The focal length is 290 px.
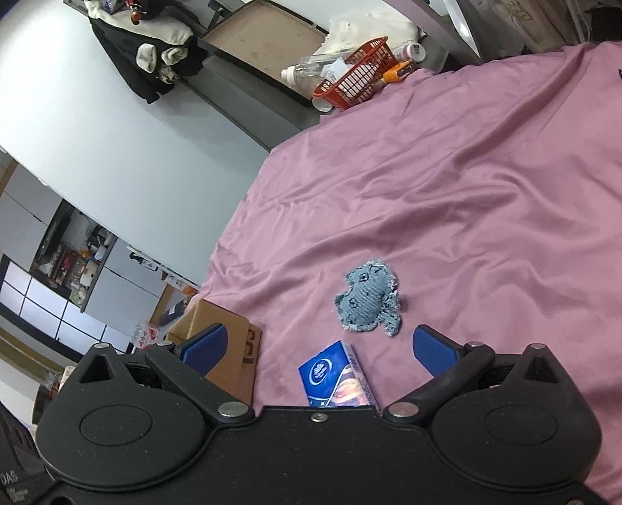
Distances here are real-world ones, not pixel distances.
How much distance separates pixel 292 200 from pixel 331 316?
28.5cm

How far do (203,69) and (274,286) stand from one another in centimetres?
145.4

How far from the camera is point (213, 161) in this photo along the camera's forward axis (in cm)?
157.9

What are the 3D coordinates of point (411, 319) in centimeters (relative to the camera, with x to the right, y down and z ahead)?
(7.6, 5.1, 22.6)

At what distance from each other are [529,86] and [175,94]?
5.704 feet

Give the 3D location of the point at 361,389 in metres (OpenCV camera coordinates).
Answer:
(0.033, 0.104, 0.209)

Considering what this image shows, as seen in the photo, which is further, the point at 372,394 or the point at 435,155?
the point at 435,155

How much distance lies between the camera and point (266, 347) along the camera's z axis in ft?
1.17

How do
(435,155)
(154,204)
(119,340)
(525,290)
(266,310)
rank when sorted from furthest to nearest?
(119,340)
(154,204)
(266,310)
(435,155)
(525,290)

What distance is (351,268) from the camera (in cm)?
30.5

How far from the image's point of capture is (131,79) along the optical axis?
106.4cm

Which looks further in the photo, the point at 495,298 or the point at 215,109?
the point at 215,109

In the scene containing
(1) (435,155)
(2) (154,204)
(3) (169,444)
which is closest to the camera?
(3) (169,444)

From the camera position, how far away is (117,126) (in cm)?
118.2

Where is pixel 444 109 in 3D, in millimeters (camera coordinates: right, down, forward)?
(165, -194, 321)

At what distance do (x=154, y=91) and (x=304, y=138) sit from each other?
117.3 cm

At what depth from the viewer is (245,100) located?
139.5cm

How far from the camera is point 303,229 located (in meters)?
0.43

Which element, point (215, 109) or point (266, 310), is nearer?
point (266, 310)

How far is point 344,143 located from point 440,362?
0.45m

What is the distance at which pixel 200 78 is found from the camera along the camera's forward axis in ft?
4.31

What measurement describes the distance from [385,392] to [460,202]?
173mm

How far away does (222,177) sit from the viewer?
162.6 centimetres
